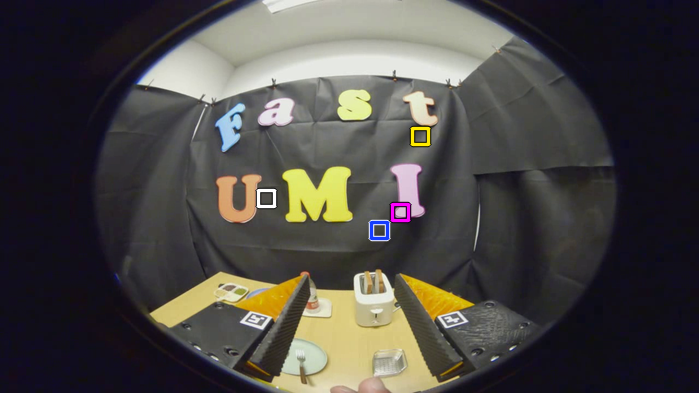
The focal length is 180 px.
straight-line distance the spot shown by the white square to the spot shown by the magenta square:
68.6 cm
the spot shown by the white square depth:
84.3 cm
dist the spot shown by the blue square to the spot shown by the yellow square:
61.1 cm
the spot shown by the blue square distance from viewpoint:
84.1 cm
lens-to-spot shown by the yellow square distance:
84.6 cm
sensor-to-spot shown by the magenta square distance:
84.1 cm
